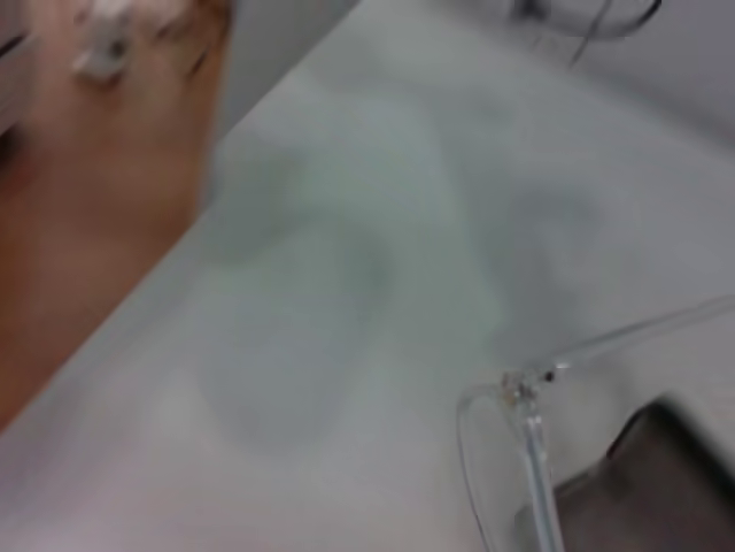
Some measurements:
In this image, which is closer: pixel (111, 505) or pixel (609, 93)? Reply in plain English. Comparing how far pixel (111, 505) and pixel (609, 93) are from the camera, the nearer is pixel (111, 505).
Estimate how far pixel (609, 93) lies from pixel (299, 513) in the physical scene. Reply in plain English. Measured in 3D, the distance from pixel (299, 513) to pixel (609, 93) is 619 mm.
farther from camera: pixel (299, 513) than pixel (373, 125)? No.
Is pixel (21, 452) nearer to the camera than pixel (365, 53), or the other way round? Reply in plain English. Between pixel (365, 53) and pixel (21, 452), the one more in the foreground is pixel (21, 452).
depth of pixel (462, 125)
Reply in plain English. The estimated depth of pixel (462, 125) from the camera is 614 mm.
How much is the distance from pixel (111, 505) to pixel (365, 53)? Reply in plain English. The distance separating pixel (111, 505) and pixel (365, 53) is roughly 478 mm.
